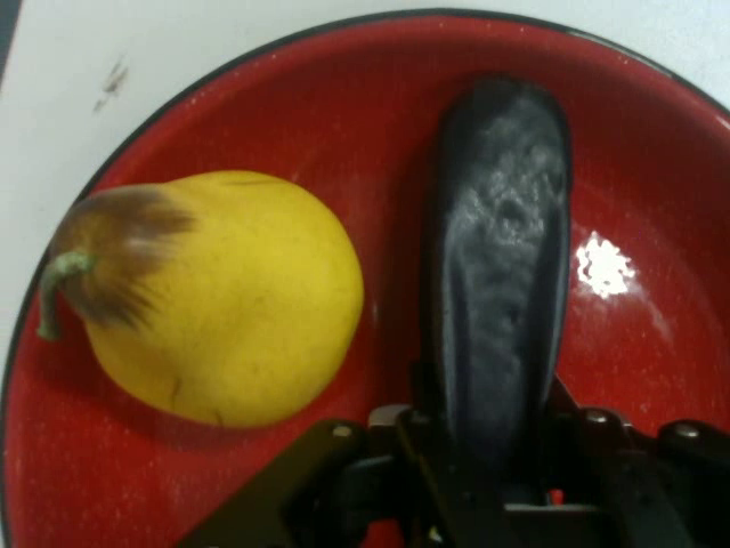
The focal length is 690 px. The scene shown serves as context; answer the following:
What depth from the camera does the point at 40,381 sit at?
0.204 meters

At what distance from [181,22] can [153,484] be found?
6.28 inches

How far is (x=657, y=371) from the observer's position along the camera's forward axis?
222 mm

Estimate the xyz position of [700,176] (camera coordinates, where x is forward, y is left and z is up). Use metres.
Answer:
(0.208, -0.100, 0.029)

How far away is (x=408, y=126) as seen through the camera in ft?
0.721

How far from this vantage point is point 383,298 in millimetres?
228

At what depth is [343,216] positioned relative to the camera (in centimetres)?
23.0

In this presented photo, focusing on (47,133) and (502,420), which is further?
(47,133)

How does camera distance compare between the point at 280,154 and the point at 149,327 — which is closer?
the point at 149,327

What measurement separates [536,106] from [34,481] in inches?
6.93

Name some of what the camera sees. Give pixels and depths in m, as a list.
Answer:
- yellow pear (211, 304): 0.173 m
- eggplant (500, 262): 0.170 m

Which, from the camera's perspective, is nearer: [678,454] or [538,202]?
[678,454]

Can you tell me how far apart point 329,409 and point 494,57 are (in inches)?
4.73

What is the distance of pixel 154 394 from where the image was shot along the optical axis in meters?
0.186

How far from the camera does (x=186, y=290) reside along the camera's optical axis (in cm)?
17.0

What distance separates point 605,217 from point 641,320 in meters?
0.035

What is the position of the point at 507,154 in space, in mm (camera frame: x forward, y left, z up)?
(175, -36, 30)

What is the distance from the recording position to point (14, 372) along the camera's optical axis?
0.657 ft
